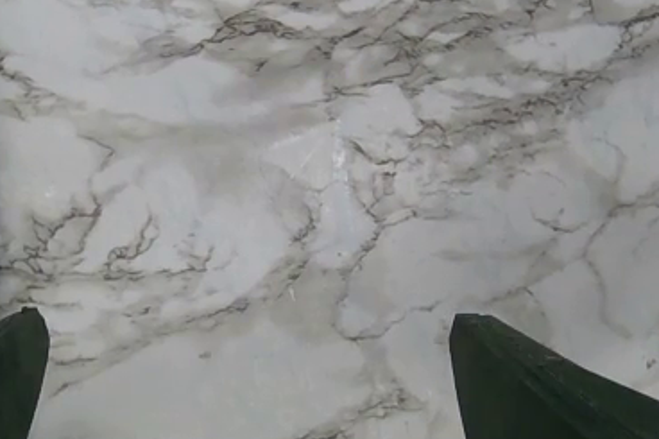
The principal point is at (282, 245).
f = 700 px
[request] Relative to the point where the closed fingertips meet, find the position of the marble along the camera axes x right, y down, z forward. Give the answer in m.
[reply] (0.025, -0.097, 0.204)
